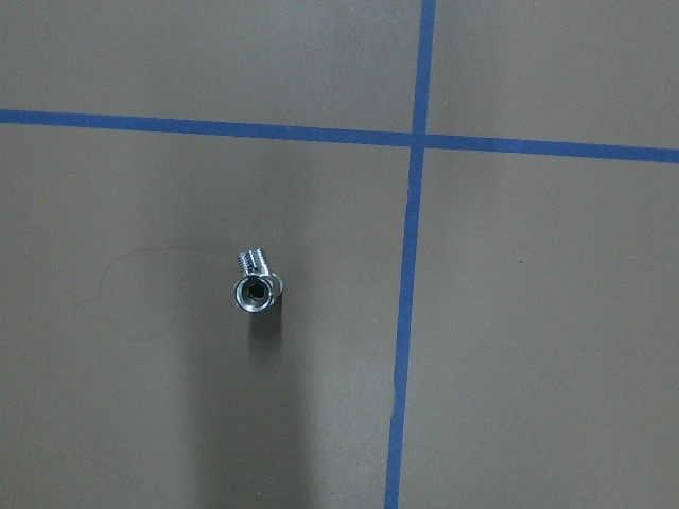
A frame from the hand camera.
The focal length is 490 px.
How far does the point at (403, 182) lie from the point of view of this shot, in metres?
Approx. 0.364m.
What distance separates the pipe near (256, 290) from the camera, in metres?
Approx. 0.325m.
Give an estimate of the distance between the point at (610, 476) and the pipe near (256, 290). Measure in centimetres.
Approx. 29.6cm.
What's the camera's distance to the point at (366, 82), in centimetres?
Approx. 36.3cm.
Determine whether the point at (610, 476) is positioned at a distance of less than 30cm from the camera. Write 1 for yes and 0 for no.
0
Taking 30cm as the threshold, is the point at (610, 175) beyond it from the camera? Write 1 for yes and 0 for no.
1
